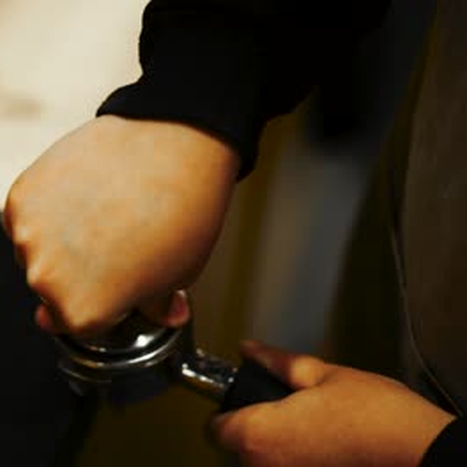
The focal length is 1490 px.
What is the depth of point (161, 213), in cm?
69.4
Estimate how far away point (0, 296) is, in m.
0.932
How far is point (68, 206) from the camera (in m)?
0.694
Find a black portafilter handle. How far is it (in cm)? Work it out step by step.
Location: (253, 388)
Endpoints: (225, 395), (282, 381)
Span in the image = sqrt((282 - 225)**2 + (395 - 381)**2) = 59 px
Physical span ~ 3.2 cm
Distance from the camera = focal length * physical span / span in the image = 1490 * 3.2 / 59 = 80.8 cm
